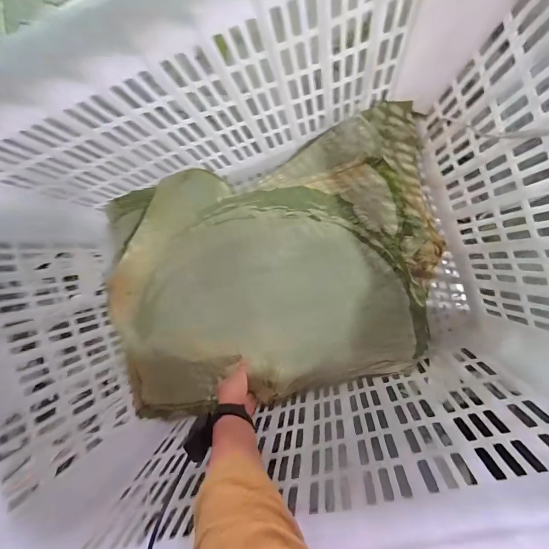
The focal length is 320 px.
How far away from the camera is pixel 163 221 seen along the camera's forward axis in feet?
2.12

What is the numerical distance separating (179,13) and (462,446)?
55.4cm

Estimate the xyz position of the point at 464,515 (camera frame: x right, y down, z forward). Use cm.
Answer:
(17.6, 22.3, 29.8)

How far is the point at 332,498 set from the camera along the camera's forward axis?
0.37 metres

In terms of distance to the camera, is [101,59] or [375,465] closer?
[101,59]

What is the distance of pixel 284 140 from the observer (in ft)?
2.05

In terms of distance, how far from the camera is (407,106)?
0.59 m

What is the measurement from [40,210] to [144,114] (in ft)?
1.09

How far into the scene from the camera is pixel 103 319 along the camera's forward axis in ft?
2.20

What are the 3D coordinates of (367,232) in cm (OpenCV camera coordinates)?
(17.4, -7.9, 60.4)

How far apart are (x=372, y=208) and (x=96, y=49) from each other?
1.554 feet

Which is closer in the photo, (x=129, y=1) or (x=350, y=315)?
(x=129, y=1)

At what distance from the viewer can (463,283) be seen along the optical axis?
0.63 m

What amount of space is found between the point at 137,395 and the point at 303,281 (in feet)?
1.38

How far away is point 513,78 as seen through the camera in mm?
363

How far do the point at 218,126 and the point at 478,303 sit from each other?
0.56 m

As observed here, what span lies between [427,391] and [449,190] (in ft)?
1.16

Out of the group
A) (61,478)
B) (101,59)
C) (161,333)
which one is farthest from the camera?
(161,333)

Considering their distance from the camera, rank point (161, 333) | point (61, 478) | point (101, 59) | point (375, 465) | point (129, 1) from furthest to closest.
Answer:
point (161, 333) > point (61, 478) > point (375, 465) > point (101, 59) > point (129, 1)

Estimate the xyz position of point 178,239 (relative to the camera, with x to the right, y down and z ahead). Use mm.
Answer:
(-197, -73, 665)

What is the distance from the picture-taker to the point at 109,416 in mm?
619

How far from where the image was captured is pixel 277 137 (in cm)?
61.5

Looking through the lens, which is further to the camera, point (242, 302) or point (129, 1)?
point (242, 302)
